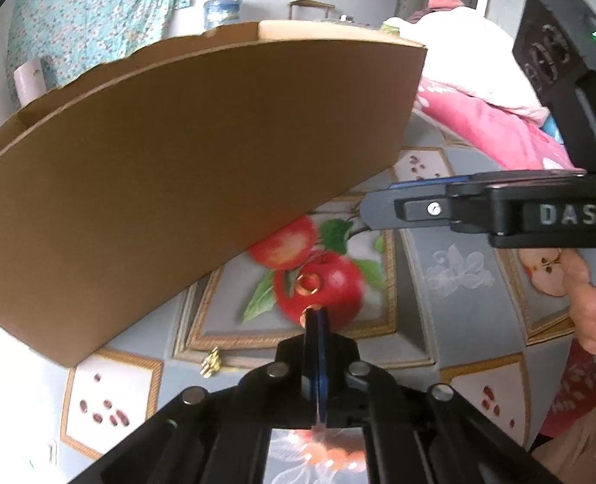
So how far is pixel x=343, y=452 from pixel x=349, y=219, in centimeters? No need to be exact. Just the number.
Answer: 14
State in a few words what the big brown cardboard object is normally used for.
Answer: storing or carrying things
Which of pixel x=438, y=141 or pixel x=121, y=173 is the shorter distance from the camera?
Answer: pixel x=121, y=173
How far away from the viewer does the small gold trinket at x=211, y=362 sit, in centimeters? No need to be exact. Just the number.
Answer: 11
Could you estimate how far the large open cardboard box at x=159, y=171 is from the camera, in centimeters? No need to be exact. Just the number.
Answer: 8
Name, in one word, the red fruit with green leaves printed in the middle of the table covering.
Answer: apple
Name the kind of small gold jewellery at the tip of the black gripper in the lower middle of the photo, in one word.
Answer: ring
